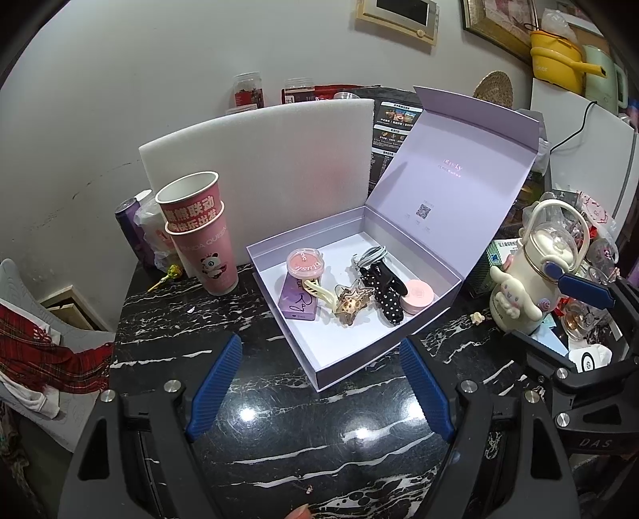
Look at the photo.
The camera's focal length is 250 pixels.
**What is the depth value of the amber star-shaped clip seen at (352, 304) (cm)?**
29.9 cm

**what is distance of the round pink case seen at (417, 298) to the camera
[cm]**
31.2 cm

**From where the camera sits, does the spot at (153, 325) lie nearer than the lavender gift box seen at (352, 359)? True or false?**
False

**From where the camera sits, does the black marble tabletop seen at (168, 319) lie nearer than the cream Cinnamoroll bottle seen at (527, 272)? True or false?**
False

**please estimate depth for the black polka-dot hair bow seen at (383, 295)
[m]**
0.321 m

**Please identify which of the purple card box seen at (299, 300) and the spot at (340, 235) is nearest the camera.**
The purple card box seen at (299, 300)

